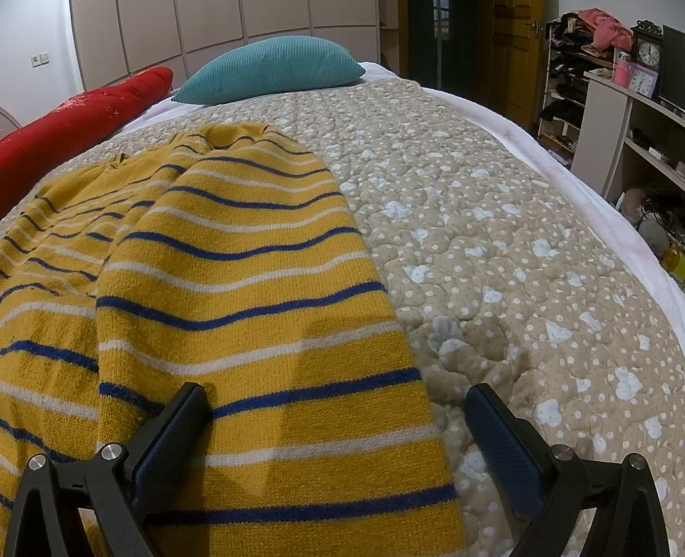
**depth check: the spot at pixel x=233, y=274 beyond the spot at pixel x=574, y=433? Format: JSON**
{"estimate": true}

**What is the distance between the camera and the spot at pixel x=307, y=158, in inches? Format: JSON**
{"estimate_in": 10}

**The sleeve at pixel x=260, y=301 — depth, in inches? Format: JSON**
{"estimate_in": 5}

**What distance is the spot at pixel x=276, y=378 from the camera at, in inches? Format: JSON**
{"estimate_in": 4}

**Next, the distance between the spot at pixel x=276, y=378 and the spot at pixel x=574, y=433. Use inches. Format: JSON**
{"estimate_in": 5}

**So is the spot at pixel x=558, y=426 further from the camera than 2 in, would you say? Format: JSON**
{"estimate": true}

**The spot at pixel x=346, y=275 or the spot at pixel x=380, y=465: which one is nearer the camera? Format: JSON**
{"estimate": "spot at pixel x=380, y=465"}

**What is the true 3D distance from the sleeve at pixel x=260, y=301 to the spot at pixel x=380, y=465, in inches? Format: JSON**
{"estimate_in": 3}

